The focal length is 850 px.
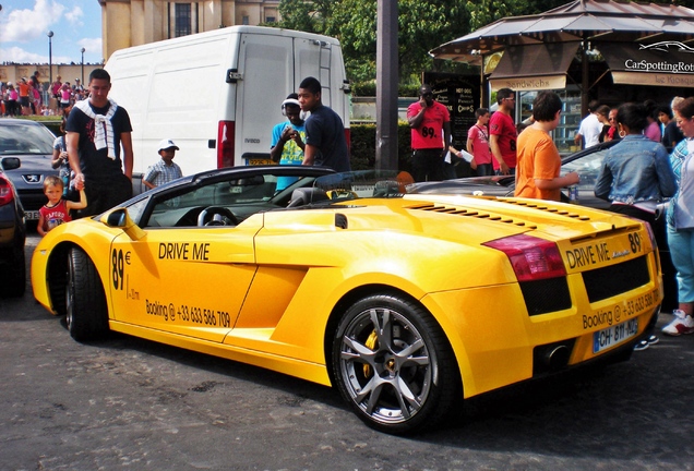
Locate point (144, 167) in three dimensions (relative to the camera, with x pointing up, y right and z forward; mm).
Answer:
(897, -2663, 11227)

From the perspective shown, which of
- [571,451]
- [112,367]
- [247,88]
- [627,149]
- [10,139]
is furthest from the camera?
[10,139]

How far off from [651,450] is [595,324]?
0.57 m

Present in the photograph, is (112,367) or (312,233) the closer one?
(312,233)

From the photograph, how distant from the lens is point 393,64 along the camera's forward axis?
30.2 feet

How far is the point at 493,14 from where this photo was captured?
3784 centimetres

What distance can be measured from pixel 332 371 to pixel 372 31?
118 feet

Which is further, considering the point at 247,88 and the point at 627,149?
the point at 247,88

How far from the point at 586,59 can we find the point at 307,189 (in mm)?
11975

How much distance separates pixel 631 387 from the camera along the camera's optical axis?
4.51m

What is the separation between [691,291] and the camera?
5.73 m

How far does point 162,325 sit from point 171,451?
137cm

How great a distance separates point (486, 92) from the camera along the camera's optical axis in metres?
18.2

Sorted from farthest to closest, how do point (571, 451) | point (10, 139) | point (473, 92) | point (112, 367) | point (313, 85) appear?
point (473, 92) > point (10, 139) > point (313, 85) > point (112, 367) > point (571, 451)

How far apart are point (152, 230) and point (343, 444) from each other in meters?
2.01

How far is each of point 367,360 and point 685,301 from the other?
2.90m

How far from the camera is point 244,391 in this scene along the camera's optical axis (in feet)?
14.6

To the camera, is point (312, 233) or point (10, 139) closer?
point (312, 233)

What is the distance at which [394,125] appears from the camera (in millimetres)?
9383

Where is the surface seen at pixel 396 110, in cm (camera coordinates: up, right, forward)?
(137, 54, 936)

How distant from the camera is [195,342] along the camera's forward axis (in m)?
4.67

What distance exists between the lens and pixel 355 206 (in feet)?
14.6

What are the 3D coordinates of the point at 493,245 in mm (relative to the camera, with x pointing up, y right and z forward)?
(-44, 619, 3600)
